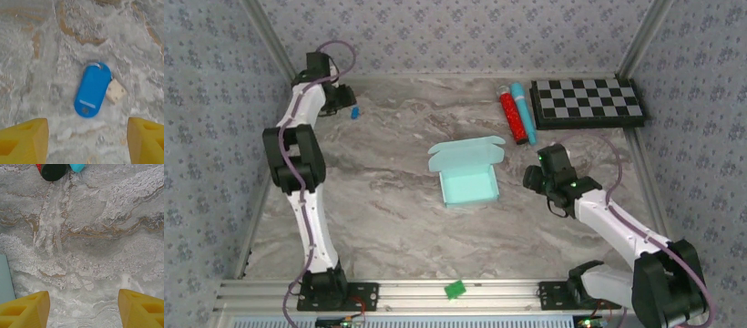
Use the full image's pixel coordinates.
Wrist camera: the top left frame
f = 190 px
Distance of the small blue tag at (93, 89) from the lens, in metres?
0.158 metres

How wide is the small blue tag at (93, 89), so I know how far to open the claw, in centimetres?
2.3 centimetres

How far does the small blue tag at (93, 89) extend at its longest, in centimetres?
4.9 centimetres

